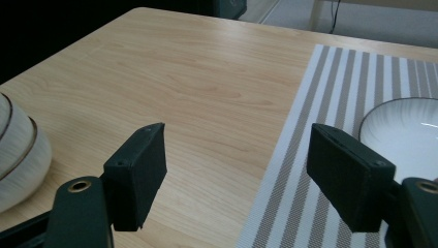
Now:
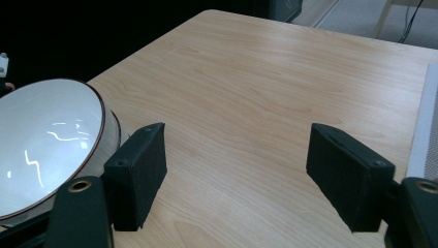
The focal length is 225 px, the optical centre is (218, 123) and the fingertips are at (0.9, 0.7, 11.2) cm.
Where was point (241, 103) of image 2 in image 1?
[157, 88]
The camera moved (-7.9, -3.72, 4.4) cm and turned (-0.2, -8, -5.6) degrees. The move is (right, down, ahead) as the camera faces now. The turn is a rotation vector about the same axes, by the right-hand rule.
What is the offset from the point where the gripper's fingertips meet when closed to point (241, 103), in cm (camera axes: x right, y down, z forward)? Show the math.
In image 1: (157, 88)
Lens distortion: small
With the camera's turn undone = (157, 88) rotated by (0.2, 8, 5.6) degrees = (193, 84)
Parallax in x = 193 − 241 = -48 px
Pixels from centre = 193 − 218 = -25 px
Depth = (focal length × move right − pixels from centre × move ahead) ÷ parallax = (225 × (-7.9) − (-25) × 4.4) ÷ (-48) = (-1777.5 − (-110)) ÷ (-48) = -1667.5 ÷ (-48) = 34.7 cm
Right of the camera = (x − centre x) × depth ÷ focal length = (241 − 218) × 34.7 ÷ 225 = 3.5 cm
Down from the camera = (y − centre y) × depth ÷ focal length = (103 − 123) × 34.7 ÷ 225 = -3.1 cm
Offset = (right, down, depth) − fingertips = (3.5, -3.1, 34.7) − (0.9, 0.7, 11.2) = (2.6, -3.8, 23.5) cm
Between the fingers? no
